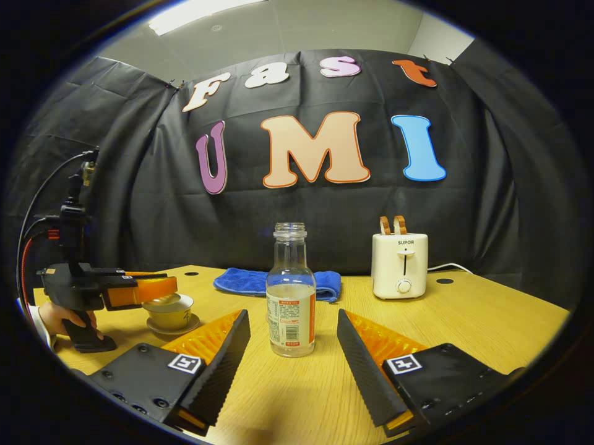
Of the point at (292, 350) and the point at (256, 324), the lower depth value goes to the point at (292, 350).
The teacup located at (169, 315) sits 211 mm from the camera.
Of the point at (291, 199) and the point at (153, 132), the shallower in depth is the point at (291, 199).
The camera is separated from the point at (336, 93) by 638 mm.
